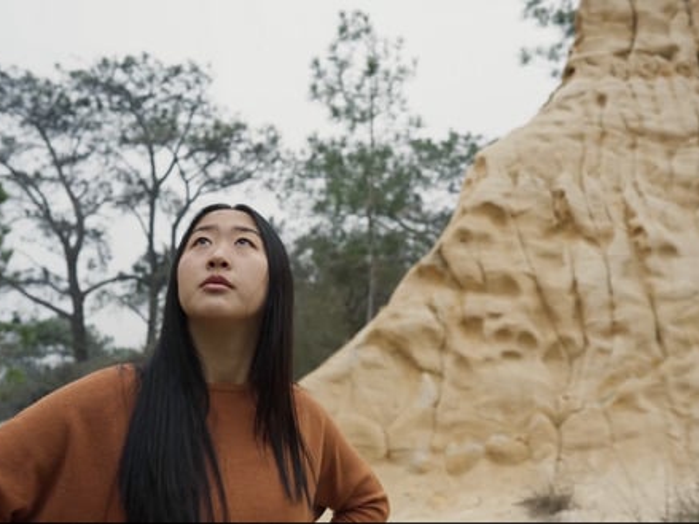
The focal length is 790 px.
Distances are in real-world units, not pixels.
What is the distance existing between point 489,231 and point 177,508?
608 cm

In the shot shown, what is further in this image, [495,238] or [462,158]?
[462,158]

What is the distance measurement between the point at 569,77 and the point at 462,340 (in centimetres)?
329

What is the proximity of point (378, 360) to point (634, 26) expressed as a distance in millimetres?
4319

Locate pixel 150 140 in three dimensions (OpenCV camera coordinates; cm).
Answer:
(-443, -270, 1772)

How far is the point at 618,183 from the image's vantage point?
6.98 meters

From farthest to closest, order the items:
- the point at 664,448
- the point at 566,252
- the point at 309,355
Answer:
the point at 309,355 → the point at 566,252 → the point at 664,448

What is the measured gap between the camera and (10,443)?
1111mm

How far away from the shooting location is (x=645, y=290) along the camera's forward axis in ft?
20.9

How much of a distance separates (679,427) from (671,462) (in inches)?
11.2

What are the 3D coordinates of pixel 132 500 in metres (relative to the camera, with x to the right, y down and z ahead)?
(-0.28, 0.31, 1.04)

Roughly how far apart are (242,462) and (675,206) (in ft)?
21.2

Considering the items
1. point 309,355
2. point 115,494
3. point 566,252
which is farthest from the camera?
point 309,355

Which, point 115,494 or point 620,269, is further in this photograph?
point 620,269

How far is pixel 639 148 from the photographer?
23.6ft

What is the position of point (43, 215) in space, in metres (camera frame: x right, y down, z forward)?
(-6.75, -1.02, 17.63)

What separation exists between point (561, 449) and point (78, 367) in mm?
12252

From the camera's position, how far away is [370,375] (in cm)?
672

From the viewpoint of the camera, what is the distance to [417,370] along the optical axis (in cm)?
664

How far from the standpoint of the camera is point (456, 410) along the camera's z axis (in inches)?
248

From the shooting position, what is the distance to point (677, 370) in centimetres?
590

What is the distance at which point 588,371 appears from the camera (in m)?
6.16

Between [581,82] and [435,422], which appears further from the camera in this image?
[581,82]
